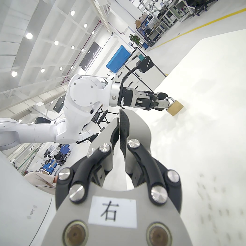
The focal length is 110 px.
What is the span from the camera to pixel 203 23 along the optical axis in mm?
2480

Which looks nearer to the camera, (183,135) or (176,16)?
(183,135)

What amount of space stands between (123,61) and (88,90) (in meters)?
2.063

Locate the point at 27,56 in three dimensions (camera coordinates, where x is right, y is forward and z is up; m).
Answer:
(-3.237, 3.199, 2.271)

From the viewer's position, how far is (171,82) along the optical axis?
0.506 metres

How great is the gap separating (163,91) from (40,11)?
14.585 ft

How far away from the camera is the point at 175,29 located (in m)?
4.133

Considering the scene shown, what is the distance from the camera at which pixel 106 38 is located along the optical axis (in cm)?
524.0

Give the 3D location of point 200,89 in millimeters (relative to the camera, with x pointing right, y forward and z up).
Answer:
(229, 335, 99)

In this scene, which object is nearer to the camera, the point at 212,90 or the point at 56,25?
the point at 212,90

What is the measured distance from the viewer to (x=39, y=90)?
4882mm

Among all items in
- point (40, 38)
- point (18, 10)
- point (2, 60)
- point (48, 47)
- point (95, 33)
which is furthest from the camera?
point (95, 33)

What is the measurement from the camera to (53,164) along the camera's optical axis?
4000 millimetres

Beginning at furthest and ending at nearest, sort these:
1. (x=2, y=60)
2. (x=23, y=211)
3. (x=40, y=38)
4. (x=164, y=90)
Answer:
(x=40, y=38), (x=2, y=60), (x=164, y=90), (x=23, y=211)

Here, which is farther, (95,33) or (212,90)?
(95,33)

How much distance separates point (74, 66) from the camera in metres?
5.527

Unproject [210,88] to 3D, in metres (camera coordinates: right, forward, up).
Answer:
(0.236, 0.305, 0.093)

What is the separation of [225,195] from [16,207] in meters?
0.468

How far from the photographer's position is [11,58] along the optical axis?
277.6cm

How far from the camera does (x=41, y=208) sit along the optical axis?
0.304 m

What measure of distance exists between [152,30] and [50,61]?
186.45 inches

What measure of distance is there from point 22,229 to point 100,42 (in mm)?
6744

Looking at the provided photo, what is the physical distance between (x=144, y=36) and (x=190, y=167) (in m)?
6.227
